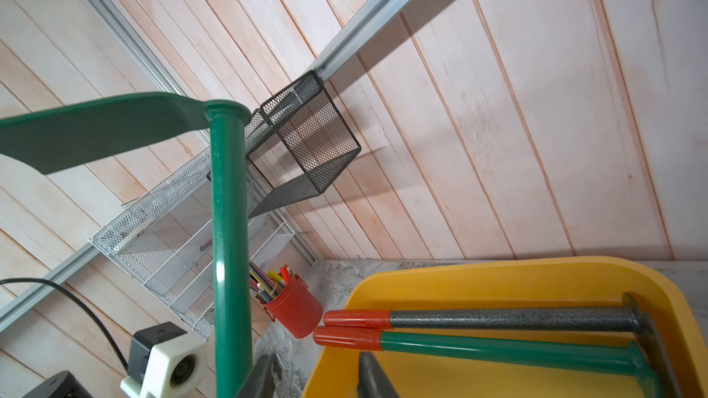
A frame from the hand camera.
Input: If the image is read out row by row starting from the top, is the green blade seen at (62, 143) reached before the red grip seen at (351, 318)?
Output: yes
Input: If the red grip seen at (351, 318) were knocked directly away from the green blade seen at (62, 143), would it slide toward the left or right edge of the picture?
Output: right
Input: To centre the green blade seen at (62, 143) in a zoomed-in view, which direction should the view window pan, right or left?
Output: left
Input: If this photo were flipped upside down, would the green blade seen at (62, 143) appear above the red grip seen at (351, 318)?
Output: no
